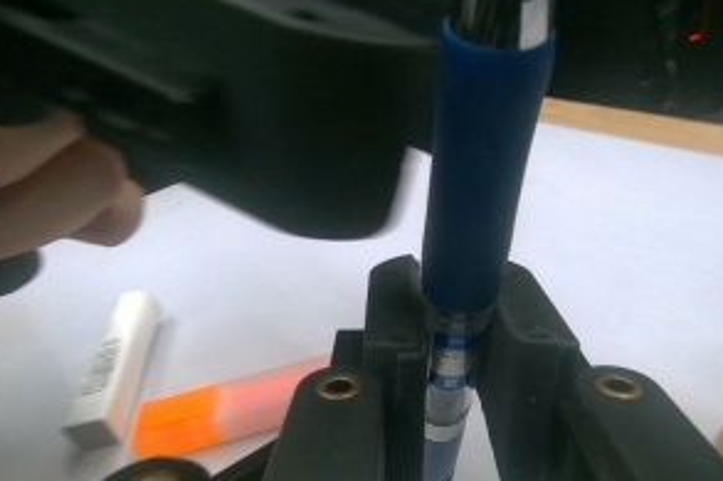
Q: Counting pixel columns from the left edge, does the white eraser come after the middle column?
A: no
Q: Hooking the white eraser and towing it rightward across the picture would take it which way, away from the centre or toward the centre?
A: toward the centre
